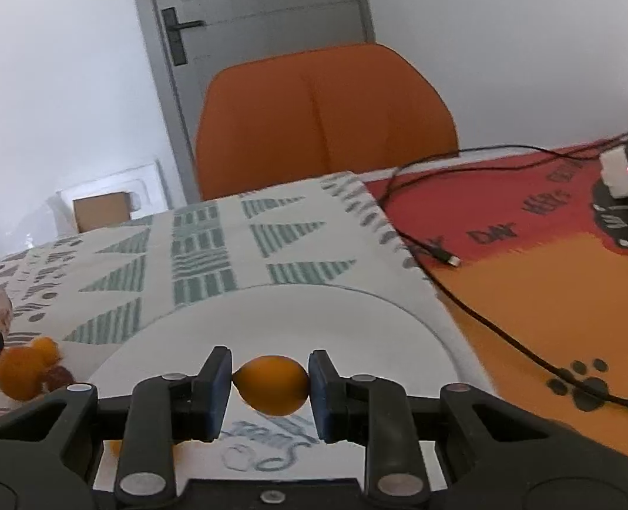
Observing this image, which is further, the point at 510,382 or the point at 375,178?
the point at 375,178

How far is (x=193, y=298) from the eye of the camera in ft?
1.19

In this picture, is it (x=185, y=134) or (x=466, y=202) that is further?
(x=185, y=134)

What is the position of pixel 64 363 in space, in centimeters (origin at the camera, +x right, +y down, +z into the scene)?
(-19.6, 8.7, 30.0)

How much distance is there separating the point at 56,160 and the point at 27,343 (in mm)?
1548

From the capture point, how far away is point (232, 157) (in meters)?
0.73

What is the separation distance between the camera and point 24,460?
0.171 feet

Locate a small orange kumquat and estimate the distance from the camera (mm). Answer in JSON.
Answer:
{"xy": [272, 385], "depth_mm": 119}

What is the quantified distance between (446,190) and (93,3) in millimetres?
1574

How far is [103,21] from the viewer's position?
54.09 inches

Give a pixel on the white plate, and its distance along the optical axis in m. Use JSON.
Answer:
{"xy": [319, 317], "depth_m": 0.274}

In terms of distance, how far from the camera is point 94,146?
1.58 m

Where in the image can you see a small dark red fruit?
[57, 376]

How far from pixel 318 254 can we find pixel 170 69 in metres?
1.44

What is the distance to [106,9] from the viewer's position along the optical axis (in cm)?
135.4

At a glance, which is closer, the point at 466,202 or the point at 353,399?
the point at 353,399

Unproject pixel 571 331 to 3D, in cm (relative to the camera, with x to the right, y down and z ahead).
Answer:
(18.1, 5.2, 26.5)

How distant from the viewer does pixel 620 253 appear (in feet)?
1.07

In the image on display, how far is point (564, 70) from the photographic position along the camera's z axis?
0.71m

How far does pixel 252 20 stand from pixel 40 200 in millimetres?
1163
